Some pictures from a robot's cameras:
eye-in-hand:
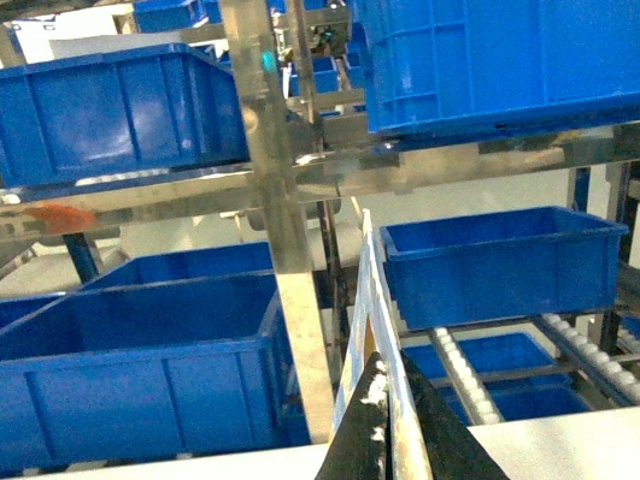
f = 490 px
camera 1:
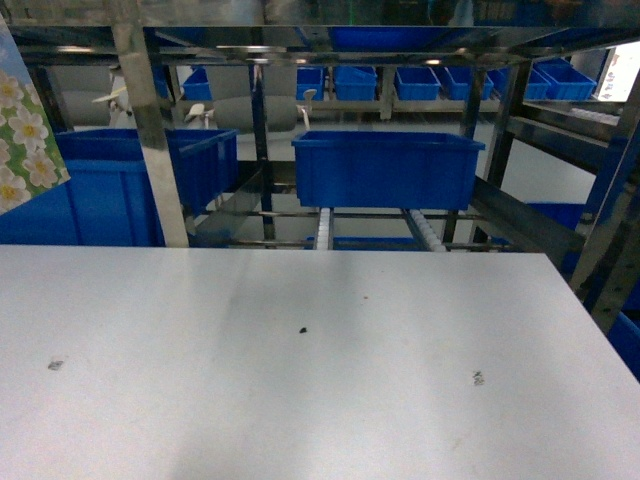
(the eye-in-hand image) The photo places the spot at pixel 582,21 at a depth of 405 mm.
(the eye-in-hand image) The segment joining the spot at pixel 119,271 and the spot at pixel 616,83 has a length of 1126 mm.
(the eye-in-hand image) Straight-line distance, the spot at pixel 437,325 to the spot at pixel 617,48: 669 mm.
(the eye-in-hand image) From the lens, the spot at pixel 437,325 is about 984 mm away.
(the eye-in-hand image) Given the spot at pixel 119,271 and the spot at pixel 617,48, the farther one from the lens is the spot at pixel 119,271.
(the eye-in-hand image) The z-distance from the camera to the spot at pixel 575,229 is 1077 mm.
